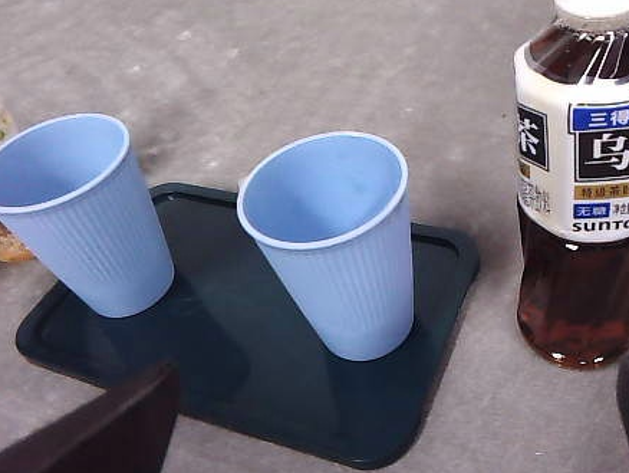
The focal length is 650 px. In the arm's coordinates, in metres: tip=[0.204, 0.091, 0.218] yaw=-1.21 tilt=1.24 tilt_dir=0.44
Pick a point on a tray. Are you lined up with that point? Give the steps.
Tray: pixel (214, 357)
Where the gripper would land if lowered vertically: below the image
Offset right in the image ~ -0.146 m
Offset up in the image ~ 0.160 m
Image right, in the arm's axes = (cos(yaw), sin(yaw)) = (cos(-1.21), sin(-1.21)) = (0.353, -0.936)
Image up, in the arm's axes = (-sin(yaw), cos(yaw)) = (0.936, 0.353)
Move = offset right * image right + offset up * image up = -0.146 * (0.353, -0.936) + 0.160 * (0.936, 0.353) = (0.098, 0.193) m
New position = tip + move = (0.204, 0.091) + (0.098, 0.193) = (0.302, 0.284) m
Distance to move = sqrt(0.098**2 + 0.193**2) = 0.216 m
Lined up (within 0.02 m)? 0.216 >= 0.02, so no
